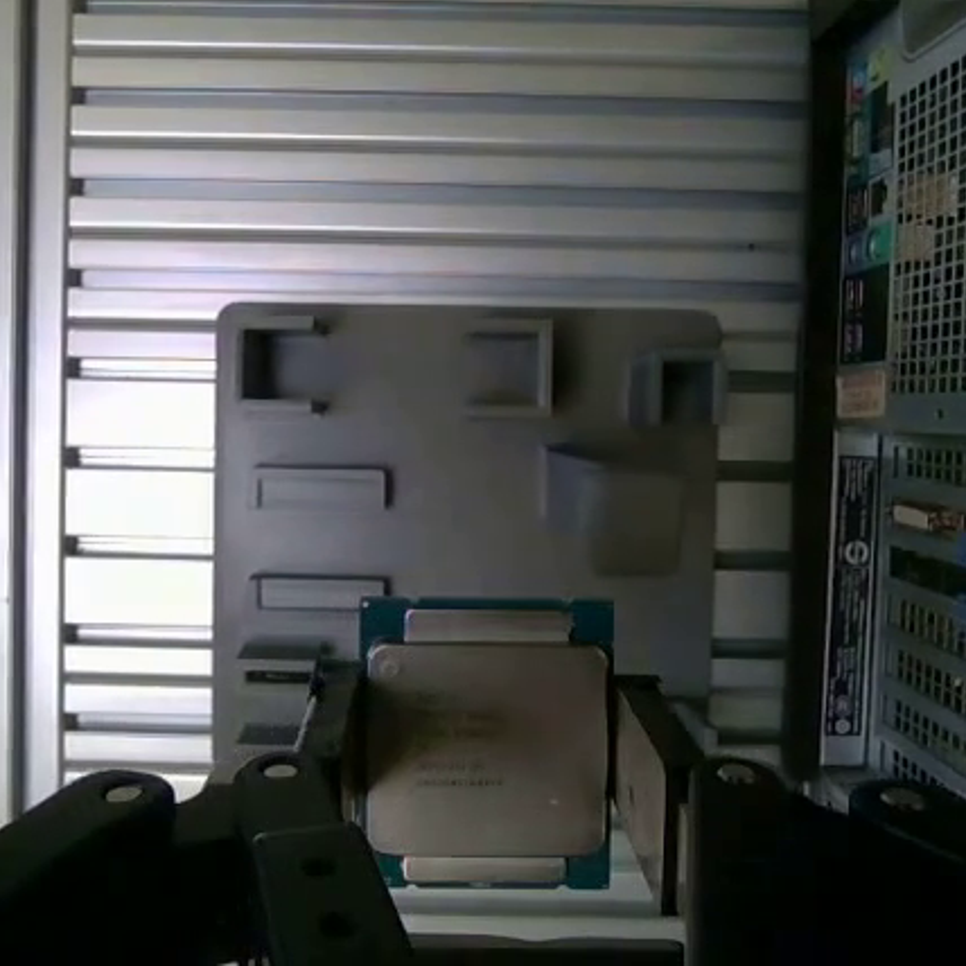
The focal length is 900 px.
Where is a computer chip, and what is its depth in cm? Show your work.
Position in the image: (481, 727)
Edges: (484, 644), (484, 856)
Span in the image = 856 - 644 = 212 px
Physical span ≈ 3.8 cm
Depth = focal length * physical span / span in the image = 900 * 3.8 / 212 = 16.1 cm
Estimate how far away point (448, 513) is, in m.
0.39
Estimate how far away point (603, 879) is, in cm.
15.9
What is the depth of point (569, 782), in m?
0.16
